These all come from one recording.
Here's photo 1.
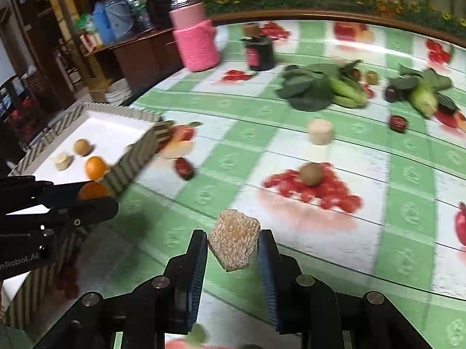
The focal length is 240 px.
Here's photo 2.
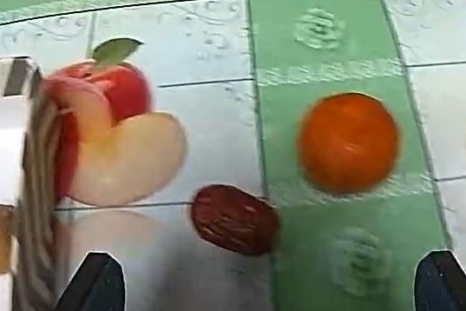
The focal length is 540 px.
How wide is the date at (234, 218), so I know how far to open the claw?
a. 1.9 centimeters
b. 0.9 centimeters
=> a. 1.9 centimeters
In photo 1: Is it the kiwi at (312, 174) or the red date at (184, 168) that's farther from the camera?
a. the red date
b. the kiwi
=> a. the red date
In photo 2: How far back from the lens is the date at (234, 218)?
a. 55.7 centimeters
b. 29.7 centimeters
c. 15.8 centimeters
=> c. 15.8 centimeters
